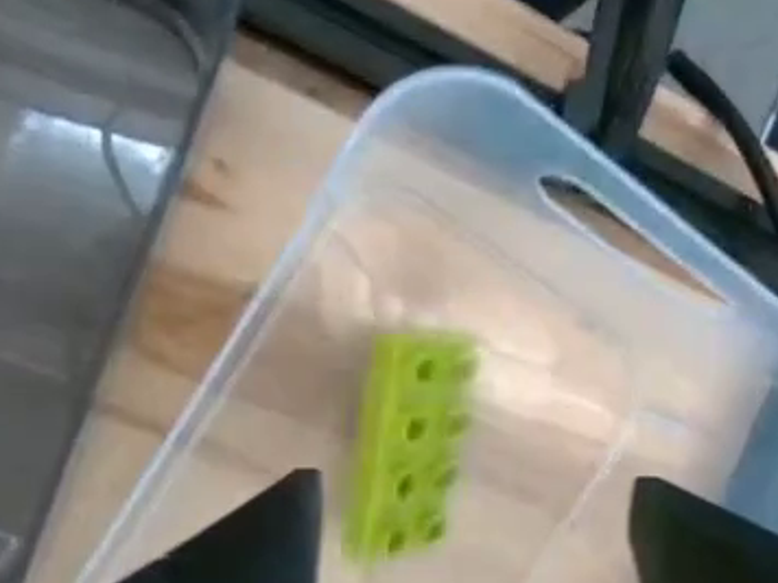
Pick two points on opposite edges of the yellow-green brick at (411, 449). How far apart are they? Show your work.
Actual span ≈ 3.1 cm
Edge pixels: (355, 441), (460, 457)
Apparent span = √((460 - 355)² + (457 - 441)²) = 106 px
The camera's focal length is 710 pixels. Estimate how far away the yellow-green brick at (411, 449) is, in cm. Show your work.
Depth = focal length × actual span / apparent span = 710 × 3.1 / 106 = 20.8 cm
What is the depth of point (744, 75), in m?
0.238
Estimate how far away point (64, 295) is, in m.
0.195
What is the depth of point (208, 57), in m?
0.194
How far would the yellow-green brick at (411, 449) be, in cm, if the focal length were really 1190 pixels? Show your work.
Depth = focal length × actual span / apparent span = 1190 × 3.1 / 106 = 34.8 cm
